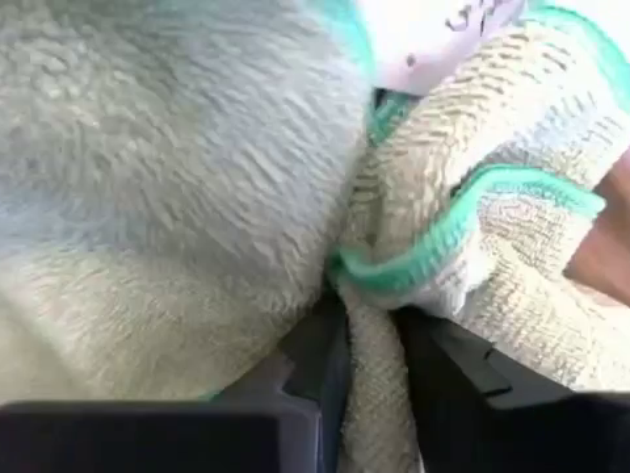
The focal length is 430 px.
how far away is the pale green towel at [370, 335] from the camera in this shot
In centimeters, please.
9.1 cm.

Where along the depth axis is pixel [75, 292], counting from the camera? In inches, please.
3.9 in.

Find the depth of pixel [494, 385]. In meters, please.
0.061 m.

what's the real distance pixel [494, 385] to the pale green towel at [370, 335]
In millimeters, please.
33 mm.

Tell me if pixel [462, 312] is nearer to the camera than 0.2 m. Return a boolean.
True

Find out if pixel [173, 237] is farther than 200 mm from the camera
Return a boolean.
False

